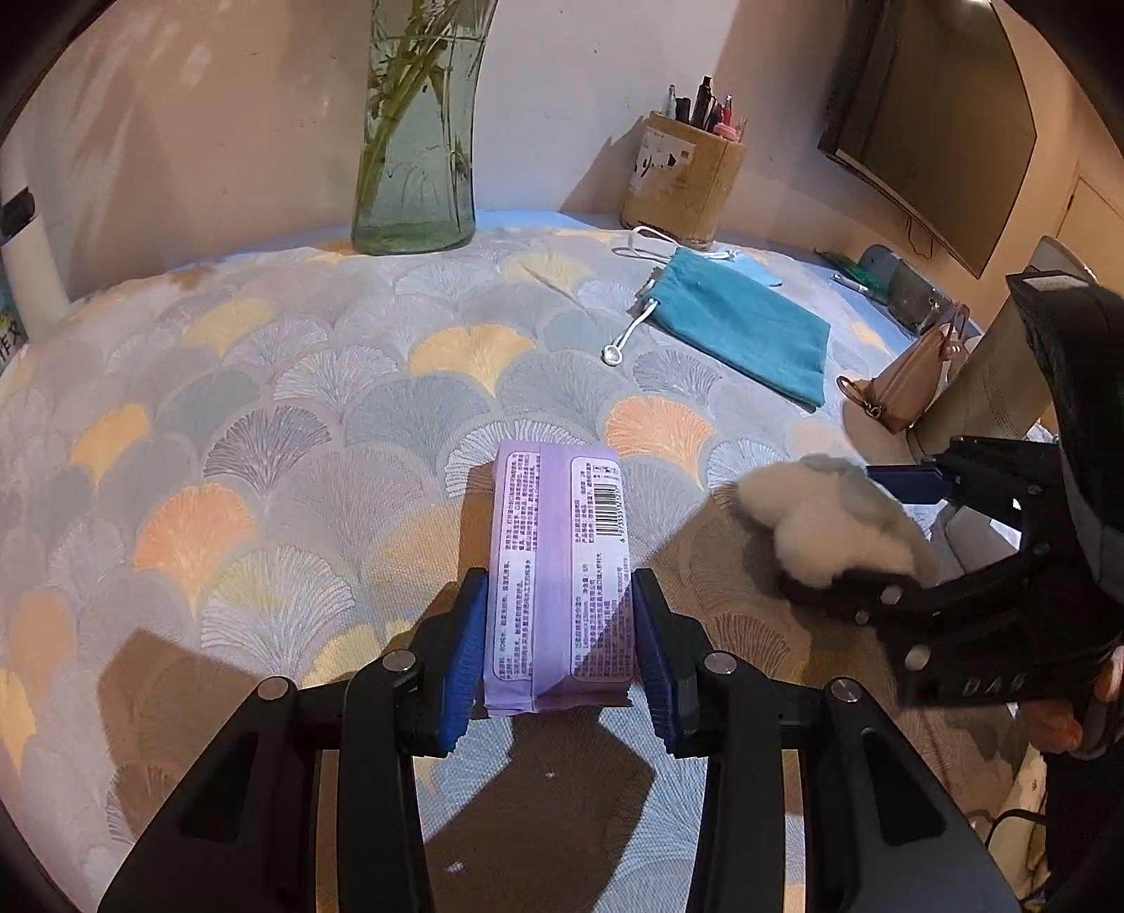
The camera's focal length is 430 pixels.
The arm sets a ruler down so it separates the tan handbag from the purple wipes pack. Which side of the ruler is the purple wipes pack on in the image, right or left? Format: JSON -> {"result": "left"}
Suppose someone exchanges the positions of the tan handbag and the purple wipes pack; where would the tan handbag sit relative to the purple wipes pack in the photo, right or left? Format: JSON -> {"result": "left"}
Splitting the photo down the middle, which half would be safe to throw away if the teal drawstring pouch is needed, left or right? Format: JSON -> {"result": "left"}
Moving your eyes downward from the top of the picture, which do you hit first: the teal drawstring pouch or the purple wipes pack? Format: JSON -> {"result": "the teal drawstring pouch"}
